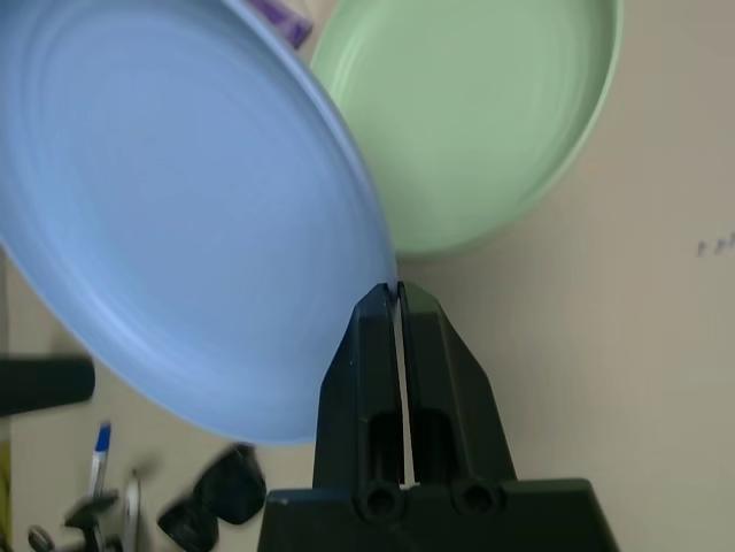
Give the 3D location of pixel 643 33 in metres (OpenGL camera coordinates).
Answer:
(0.138, 0.118, -0.218)

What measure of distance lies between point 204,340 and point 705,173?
23.7 centimetres

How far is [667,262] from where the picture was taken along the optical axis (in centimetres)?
20.5

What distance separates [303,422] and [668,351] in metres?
0.165

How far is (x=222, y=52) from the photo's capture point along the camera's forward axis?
5.05 inches

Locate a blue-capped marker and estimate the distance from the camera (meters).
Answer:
(101, 454), 0.455 meters

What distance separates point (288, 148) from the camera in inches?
5.47

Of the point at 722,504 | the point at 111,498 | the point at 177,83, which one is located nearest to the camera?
the point at 177,83

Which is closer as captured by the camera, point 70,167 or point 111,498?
point 70,167

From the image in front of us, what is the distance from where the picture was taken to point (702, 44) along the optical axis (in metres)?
0.204

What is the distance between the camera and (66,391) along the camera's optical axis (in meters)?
0.448

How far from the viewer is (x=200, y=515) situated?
0.379 meters

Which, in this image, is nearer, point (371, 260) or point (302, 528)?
point (302, 528)

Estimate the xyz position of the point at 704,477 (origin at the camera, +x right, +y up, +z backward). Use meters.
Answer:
(0.145, -0.086, -0.189)

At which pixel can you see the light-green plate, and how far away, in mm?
[494,115], 257 mm

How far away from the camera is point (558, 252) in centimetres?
23.5

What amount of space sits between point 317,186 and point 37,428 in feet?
1.969

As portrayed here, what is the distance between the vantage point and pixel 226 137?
14.6 cm

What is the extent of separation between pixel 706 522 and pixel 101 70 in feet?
0.951
